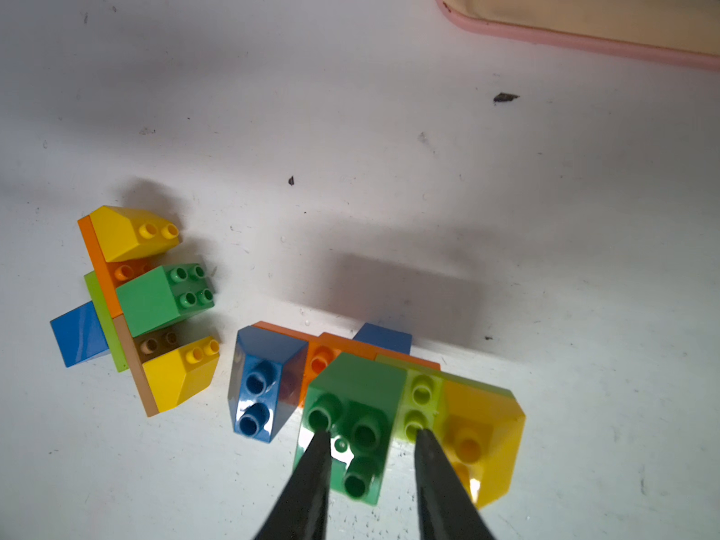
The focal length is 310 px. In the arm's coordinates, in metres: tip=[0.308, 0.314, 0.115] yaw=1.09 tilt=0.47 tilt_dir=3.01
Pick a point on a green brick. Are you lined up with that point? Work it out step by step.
Green brick: at (357, 402)
Spot straight below the gripper: (371, 444)
Gap right in the image ~ -0.004 m
Gap up in the image ~ 0.012 m
Image right, in the arm's axes = (cos(yaw), sin(yaw)) = (cos(1.09), sin(1.09)) = (0.462, 0.887)
Image up, in the arm's axes = (-sin(yaw), cos(yaw)) = (-0.887, 0.462)
Move = gap right * image right + gap up * image up = -0.004 * (0.462, 0.887) + 0.012 * (-0.887, 0.462) = (-0.012, 0.002) m
Target = tip + move = (0.308, 0.314) + (-0.012, 0.002) = (0.296, 0.316) m
Length of the move = sqrt((-0.012)**2 + 0.002**2) = 0.012 m
Lined up (within 0.02 m)? 0.012 < 0.02, so yes
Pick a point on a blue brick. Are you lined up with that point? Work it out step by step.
Blue brick: at (263, 378)
Spot straight below the gripper: (371, 444)
Gap right in the image ~ -0.044 m
Gap up in the image ~ 0.011 m
Image right, in the arm's axes = (cos(yaw), sin(yaw)) = (cos(1.09), sin(1.09)) = (0.462, 0.887)
Image up, in the arm's axes = (-sin(yaw), cos(yaw)) = (-0.887, 0.462)
Move = gap right * image right + gap up * image up = -0.044 * (0.462, 0.887) + 0.011 * (-0.887, 0.462) = (-0.030, -0.034) m
Target = tip + move = (0.308, 0.314) + (-0.030, -0.034) = (0.278, 0.280) m
Length of the move = sqrt((-0.030)**2 + (-0.034)**2) = 0.045 m
Lined up (within 0.02 m)? 0.045 >= 0.02, so no
